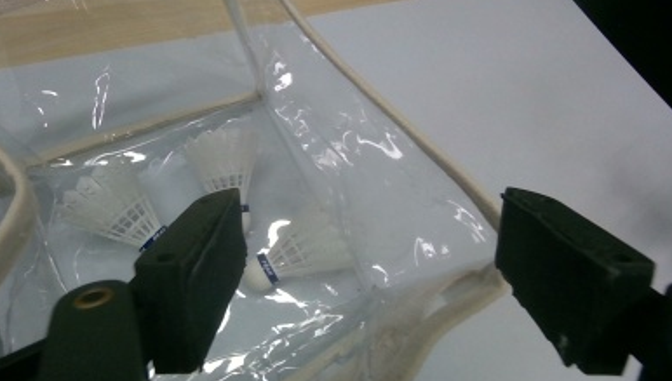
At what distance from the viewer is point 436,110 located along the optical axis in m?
0.431

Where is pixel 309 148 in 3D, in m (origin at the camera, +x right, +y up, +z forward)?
(-0.026, 0.040, 0.365)

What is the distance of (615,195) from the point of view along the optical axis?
1.486 feet

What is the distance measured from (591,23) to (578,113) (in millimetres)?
208

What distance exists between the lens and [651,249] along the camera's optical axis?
431 millimetres

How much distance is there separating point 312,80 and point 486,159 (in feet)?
0.690

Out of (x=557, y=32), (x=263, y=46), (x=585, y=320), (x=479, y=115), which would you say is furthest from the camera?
(x=557, y=32)

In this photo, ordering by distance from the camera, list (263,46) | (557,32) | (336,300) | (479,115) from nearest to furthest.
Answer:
1. (336,300)
2. (263,46)
3. (479,115)
4. (557,32)

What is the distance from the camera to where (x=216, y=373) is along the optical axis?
0.271 m

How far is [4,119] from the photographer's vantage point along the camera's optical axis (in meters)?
0.301

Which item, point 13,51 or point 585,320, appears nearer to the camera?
point 585,320

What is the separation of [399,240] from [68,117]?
306 millimetres

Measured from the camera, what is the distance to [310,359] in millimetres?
278

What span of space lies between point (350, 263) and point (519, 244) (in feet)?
0.806

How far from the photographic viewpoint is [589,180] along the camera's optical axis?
453mm

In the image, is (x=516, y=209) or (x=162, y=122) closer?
(x=516, y=209)

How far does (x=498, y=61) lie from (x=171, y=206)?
43.8 centimetres

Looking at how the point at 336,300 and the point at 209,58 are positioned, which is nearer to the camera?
the point at 336,300

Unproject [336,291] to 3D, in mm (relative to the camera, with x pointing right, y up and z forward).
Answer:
(1, -84, 313)

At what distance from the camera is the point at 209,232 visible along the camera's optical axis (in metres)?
0.078

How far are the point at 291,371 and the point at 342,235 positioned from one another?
11.7cm

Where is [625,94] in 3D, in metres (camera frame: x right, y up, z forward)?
(0.417, 0.138, 0.542)

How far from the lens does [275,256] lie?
311 millimetres
